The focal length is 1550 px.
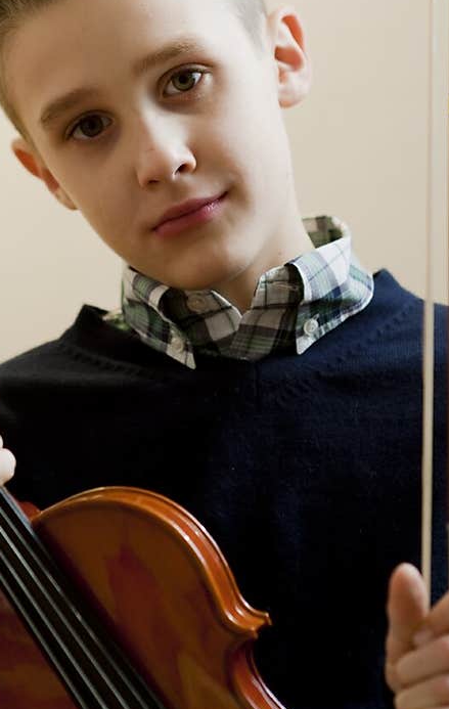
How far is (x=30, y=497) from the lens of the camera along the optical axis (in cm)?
105

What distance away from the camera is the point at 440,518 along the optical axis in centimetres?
96

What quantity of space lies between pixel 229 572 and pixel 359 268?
1.08 ft

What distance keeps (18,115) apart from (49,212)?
0.83m

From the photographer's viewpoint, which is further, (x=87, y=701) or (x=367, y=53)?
(x=367, y=53)

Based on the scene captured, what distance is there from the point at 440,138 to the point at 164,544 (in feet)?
2.85

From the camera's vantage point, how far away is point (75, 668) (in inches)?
32.6

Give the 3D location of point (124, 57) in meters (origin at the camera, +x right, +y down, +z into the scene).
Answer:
(-0.06, -0.18, 0.94)

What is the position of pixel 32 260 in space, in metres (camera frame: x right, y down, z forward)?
(-0.24, -0.12, 1.91)

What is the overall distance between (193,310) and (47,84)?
0.18m

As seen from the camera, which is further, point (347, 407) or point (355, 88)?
point (355, 88)

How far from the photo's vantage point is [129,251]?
3.21ft

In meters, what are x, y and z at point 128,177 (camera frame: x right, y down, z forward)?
(-0.06, -0.11, 0.95)

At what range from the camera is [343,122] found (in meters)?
1.60

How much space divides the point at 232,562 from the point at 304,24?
2.59 feet

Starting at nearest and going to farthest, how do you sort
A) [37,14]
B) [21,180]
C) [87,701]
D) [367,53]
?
[87,701] → [37,14] → [367,53] → [21,180]

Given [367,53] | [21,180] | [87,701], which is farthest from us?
[21,180]

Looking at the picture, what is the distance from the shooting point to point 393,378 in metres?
1.01

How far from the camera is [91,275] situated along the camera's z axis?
1.85 metres

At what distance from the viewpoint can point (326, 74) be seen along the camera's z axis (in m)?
1.60

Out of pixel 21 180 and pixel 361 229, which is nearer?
pixel 361 229

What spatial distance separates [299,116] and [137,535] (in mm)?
889

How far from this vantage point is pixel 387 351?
1.02 metres
